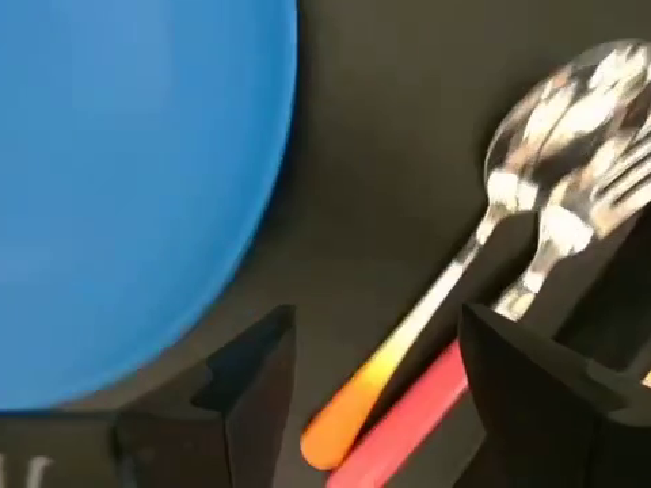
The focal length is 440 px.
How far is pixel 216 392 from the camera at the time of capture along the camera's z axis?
6.3cm

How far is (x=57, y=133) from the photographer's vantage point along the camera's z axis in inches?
5.76

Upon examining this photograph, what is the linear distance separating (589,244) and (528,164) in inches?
1.46

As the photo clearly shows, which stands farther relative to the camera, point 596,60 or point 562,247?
point 562,247

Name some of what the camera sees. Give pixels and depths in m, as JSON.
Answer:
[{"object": "orange-handled metal spoon", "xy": [513, 189], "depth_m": 0.137}]

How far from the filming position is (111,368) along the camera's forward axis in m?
0.141

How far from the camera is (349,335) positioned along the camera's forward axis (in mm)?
161

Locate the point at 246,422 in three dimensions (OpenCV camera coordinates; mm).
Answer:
(-12, 27, 66)

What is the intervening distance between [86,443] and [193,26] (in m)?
0.130

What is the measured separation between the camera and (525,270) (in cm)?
14.7

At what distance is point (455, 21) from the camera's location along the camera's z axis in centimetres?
13.4

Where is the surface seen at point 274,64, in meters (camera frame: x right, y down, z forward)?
(-0.014, -0.050, 0.124)

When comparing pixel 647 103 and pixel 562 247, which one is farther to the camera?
pixel 562 247

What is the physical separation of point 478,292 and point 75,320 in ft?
0.453

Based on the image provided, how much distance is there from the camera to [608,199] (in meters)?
0.135

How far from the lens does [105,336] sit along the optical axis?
146mm

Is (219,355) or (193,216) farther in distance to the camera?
(193,216)

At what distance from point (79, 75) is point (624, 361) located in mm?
195
